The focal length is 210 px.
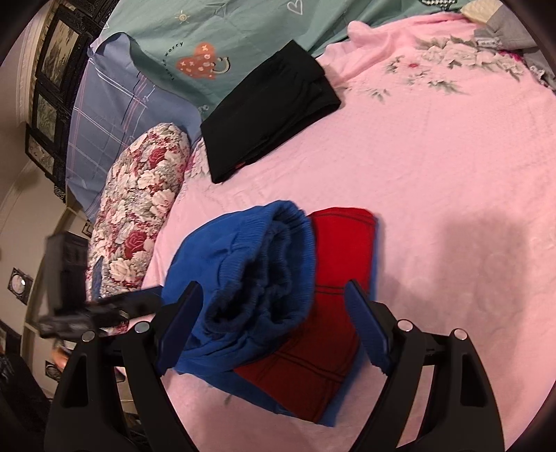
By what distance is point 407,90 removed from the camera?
21.5 cm

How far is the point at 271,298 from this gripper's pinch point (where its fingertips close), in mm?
16

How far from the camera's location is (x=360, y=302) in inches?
3.50

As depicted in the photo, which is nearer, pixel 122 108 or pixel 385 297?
pixel 385 297

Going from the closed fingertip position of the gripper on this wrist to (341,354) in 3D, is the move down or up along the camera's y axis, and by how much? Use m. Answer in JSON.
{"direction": "down", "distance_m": 0.041}

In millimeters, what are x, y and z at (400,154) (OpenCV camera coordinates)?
(130, -75, 187)

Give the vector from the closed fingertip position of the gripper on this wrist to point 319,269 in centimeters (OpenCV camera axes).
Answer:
(3.1, -0.5, 2.3)

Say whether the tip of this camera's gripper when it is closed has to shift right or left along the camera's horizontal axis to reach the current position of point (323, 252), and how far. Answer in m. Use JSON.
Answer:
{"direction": "right", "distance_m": 0.035}

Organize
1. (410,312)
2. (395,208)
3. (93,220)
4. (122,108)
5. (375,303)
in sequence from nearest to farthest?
(375,303) → (410,312) → (395,208) → (122,108) → (93,220)

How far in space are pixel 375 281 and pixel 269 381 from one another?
0.345ft

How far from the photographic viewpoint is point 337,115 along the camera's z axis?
0.936 feet

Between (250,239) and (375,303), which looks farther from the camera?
(250,239)

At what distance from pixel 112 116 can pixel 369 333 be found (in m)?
1.066

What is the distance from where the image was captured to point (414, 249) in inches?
5.39

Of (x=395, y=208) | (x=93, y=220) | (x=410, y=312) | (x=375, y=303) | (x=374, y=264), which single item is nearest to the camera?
(x=375, y=303)

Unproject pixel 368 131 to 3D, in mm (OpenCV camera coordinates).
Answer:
(117, -119, 231)

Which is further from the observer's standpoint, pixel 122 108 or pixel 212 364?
pixel 122 108

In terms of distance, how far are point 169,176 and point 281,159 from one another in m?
0.419

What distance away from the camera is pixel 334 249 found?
15.3 cm

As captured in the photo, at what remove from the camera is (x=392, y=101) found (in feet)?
0.741

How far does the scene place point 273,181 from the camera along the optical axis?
306 millimetres

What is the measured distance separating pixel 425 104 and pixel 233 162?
31.9 cm

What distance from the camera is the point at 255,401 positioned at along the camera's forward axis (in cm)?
11.8

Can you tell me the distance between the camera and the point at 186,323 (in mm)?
85

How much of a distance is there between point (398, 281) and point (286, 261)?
0.281ft

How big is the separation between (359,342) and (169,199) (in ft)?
1.993

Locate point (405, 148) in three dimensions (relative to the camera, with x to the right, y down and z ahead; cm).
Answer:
(13.7, -8.2, 18.4)
